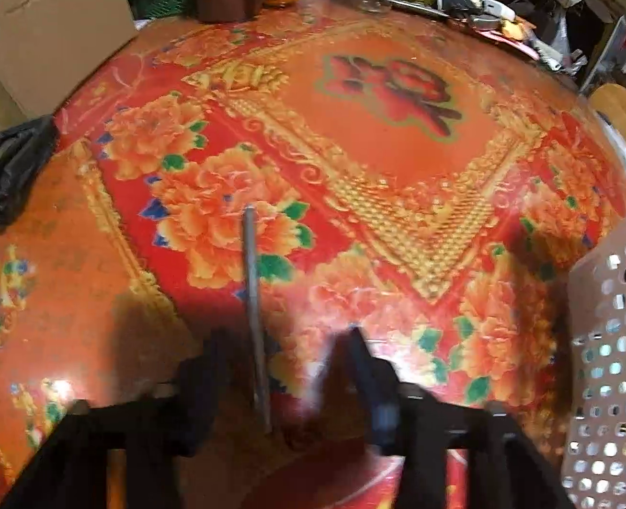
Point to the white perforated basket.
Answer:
(620, 340)

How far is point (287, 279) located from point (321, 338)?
34 mm

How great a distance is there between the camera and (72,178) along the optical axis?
167 mm

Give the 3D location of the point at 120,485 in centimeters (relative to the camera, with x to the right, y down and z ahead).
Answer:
(-9.6, 12.2, 9.2)

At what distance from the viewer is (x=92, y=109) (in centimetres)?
20.2

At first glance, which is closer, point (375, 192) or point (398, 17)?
point (375, 192)

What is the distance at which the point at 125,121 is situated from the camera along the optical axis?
0.634 ft

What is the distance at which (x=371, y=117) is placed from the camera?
0.670ft

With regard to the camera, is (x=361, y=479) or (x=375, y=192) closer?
(x=361, y=479)

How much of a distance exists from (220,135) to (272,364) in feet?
0.501

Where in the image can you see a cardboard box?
[37,28]

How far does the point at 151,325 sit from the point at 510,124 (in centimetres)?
34.3

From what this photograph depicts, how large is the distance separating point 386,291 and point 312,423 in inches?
2.98

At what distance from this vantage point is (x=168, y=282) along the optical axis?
143mm

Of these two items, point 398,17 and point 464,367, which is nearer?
point 464,367

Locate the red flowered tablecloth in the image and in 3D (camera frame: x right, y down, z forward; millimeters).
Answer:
(391, 158), at (53, -64, 187)

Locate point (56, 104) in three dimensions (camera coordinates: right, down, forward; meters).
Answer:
(-0.274, -0.168, 0.196)

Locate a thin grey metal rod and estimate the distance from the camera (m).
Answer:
(253, 286), 0.144 m

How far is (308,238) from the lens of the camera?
15.9 centimetres

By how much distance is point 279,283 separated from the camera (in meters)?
0.147

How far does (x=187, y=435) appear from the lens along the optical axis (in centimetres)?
6.2
